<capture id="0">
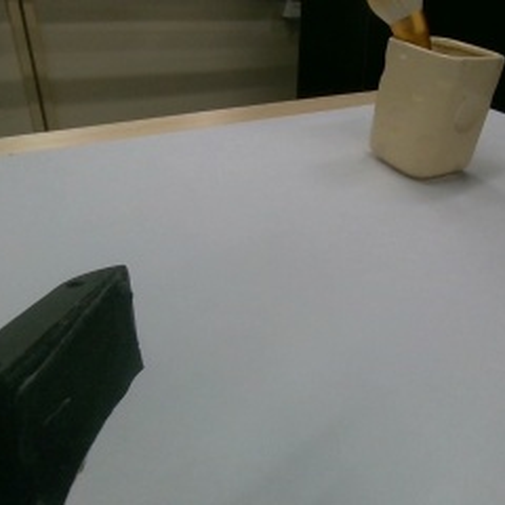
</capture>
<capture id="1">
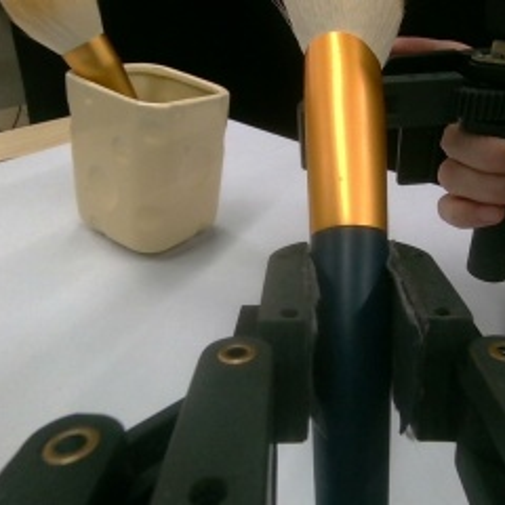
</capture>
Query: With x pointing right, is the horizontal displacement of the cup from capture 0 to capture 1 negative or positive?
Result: negative
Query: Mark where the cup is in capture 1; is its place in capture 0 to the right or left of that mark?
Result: right
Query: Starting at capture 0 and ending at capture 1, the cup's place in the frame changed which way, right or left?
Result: left
